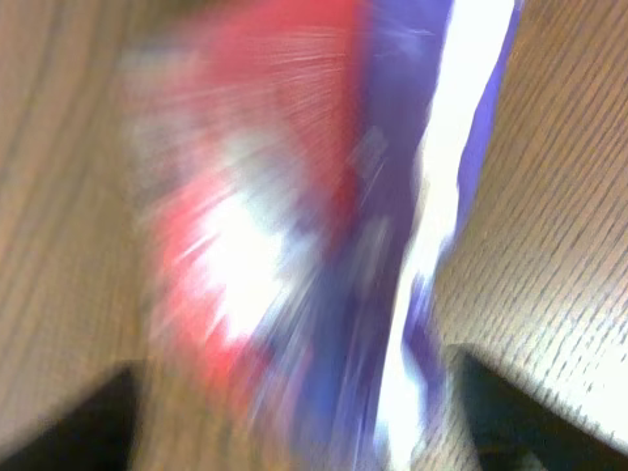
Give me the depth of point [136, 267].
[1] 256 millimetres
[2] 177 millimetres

1

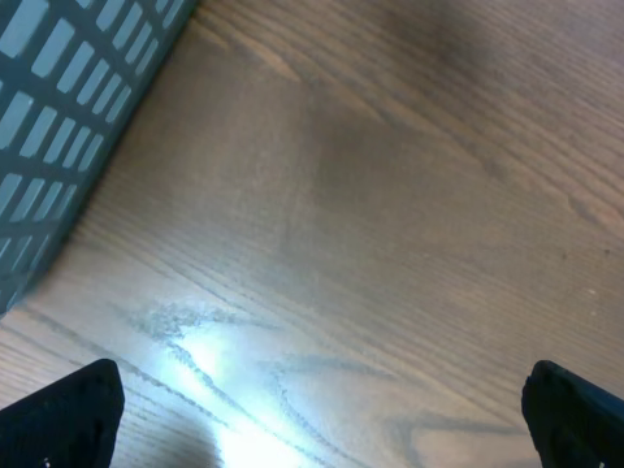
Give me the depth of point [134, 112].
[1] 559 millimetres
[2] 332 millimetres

2

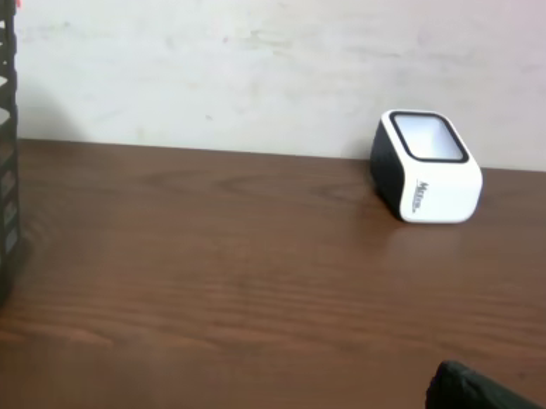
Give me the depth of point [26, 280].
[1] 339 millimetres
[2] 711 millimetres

1

